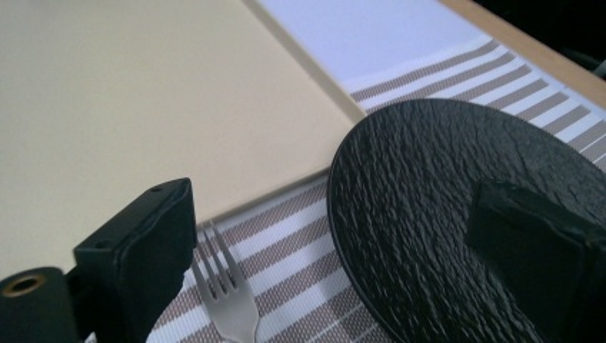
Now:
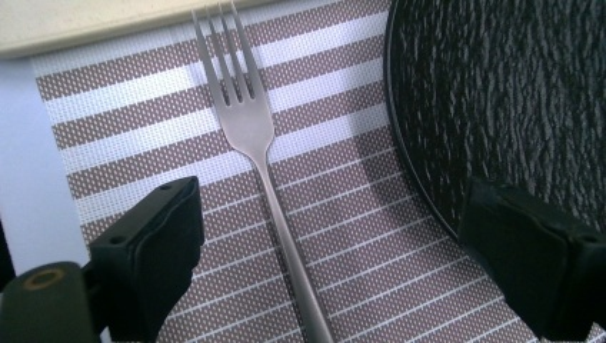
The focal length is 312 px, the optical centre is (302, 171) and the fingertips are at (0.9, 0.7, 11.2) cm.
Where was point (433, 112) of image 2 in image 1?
[384, 263]
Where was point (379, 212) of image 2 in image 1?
out of view
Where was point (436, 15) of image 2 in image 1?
[361, 193]
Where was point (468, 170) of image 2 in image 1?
[430, 306]
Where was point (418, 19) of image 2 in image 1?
[349, 199]
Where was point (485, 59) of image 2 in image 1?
[409, 213]
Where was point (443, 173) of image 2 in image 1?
[410, 314]
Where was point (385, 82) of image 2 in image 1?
[337, 251]
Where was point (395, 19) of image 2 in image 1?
[332, 203]
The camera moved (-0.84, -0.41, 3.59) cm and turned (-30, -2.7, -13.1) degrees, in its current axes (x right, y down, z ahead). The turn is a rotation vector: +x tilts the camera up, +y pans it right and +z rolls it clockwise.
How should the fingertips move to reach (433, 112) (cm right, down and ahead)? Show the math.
Match in image 1: (384, 263)
Lens distortion: small
Without the rotation = (384, 263) rotated by (30, 2.7, 13.1) degrees = (394, 115)
Parallax in x = 394 - 433 = -39 px
Pixels from centre = 394 - 302 = 92 px
Depth = (focal length * move right - pixels from centre * move ahead) / parallax = (312 * (-0.84) - 92 * 3.59) / (-39) = (-262.08 - 330.28) / (-39) = -592.36 / (-39) = 15.2 cm
Right of the camera = (x - centre x) * depth / focal length = (433 - 302) * 15.2 / 312 = 6.4 cm
Down from the camera = (y - centre y) * depth / focal length = (112 - 171) * 15.2 / 312 = -2.9 cm
From the fingertips = (right, down, depth) - fingertips = (6.4, -2.9, 15.2) - (0.9, 0.7, 11.2) = (5.5, -3.6, 4.0) cm
Would the fingertips close on that exact spot? no
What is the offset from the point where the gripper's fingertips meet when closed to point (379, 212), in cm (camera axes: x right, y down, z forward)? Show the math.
Match in image 1: out of view, so can't triangulate
Estimated depth ≈ 15.2 cm
Right of the camera = (x - centre x) * depth / focal length = (379 - 302) * 15.2 / 312 = 3.8 cm
Down from the camera = (y - centre y) * depth / focal length = (212 - 171) * 15.2 / 312 = 2.0 cm
From the fingertips = (right, down, depth) - fingertips = (3.8, 2.0, 15.2) - (0.9, 0.7, 11.2) = (2.9, 1.3, 4.0) cm
Would the fingertips close on that exact spot? no
